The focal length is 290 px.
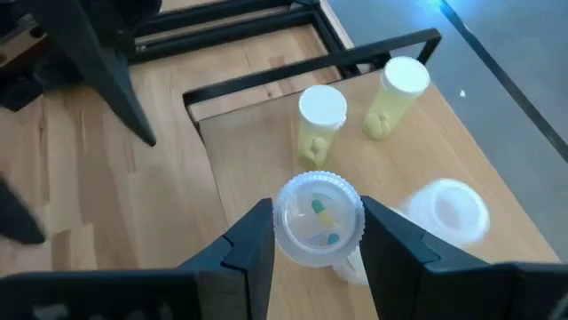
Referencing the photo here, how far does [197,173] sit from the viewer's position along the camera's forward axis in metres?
0.359

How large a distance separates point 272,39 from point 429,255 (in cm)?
45.7

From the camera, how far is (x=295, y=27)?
0.475m

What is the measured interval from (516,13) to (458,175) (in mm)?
2308

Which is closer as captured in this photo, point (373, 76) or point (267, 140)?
point (267, 140)

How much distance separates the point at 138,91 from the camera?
16.10 inches

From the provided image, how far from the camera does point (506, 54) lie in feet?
5.505

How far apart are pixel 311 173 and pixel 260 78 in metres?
0.115

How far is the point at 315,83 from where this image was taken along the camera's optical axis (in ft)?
1.400

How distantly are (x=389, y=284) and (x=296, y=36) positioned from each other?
458mm

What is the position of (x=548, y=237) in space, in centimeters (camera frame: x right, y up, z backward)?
(110.5, -33.1, -121.6)

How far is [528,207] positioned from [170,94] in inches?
60.64

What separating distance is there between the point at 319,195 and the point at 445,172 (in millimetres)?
155

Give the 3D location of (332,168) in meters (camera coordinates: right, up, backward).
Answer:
(0.031, -0.006, -0.210)

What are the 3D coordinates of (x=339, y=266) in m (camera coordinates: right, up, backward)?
(0.031, -0.066, -0.179)

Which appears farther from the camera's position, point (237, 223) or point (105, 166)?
point (105, 166)

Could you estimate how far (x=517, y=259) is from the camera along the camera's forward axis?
0.189 meters

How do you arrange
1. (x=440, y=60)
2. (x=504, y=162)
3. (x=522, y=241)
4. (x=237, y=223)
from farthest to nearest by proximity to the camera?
(x=440, y=60)
(x=504, y=162)
(x=522, y=241)
(x=237, y=223)

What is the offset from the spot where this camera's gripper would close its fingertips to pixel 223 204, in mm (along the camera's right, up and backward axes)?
(-56, -11, -84)

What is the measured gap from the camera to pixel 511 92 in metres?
1.564

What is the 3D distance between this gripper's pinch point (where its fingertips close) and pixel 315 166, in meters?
0.100

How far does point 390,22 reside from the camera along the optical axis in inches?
69.33

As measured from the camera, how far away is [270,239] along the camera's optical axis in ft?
0.286

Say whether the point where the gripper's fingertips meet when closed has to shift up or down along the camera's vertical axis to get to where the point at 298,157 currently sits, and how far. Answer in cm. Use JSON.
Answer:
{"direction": "up", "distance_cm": 2.0}

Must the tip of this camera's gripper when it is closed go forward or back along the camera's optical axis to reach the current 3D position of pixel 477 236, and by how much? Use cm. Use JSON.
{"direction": "forward", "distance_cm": 2.4}

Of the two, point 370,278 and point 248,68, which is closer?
point 370,278

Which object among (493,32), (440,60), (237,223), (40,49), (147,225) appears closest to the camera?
(237,223)
